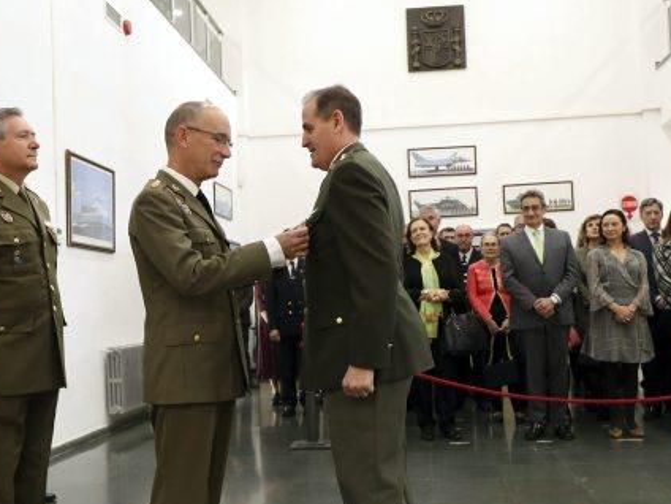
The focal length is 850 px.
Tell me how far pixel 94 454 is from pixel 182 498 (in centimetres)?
370

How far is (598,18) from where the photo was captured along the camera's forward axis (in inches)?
500

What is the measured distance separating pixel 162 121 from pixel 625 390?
526cm

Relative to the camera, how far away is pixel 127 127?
7.72m

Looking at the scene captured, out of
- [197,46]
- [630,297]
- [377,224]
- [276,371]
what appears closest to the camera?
[377,224]

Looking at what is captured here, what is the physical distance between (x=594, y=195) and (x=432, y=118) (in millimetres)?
2634

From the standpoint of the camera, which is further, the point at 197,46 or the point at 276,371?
the point at 197,46

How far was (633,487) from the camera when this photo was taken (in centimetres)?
434

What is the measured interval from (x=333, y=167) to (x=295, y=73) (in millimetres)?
10912

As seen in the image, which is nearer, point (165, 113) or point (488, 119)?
point (165, 113)

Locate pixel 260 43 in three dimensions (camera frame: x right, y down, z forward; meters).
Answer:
(-1.16, -3.22, 13.18)

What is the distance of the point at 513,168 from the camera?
41.5 ft

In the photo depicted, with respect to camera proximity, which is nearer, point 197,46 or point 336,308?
point 336,308

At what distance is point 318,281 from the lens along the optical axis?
2479mm

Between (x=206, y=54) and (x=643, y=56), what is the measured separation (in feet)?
20.7

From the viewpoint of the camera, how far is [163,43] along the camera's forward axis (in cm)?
902

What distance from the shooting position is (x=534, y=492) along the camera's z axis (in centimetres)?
431

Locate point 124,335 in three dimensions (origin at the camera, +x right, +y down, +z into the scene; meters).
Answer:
(-1.85, 0.72, 7.44)

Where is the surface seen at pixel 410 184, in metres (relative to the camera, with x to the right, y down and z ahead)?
(1.12, -1.01, 12.76)

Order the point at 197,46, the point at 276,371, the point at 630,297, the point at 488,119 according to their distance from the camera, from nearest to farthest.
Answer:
the point at 630,297 < the point at 276,371 < the point at 197,46 < the point at 488,119

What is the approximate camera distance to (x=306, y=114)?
262cm

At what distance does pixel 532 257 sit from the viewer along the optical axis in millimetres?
5914

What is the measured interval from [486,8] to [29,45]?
8.67 m
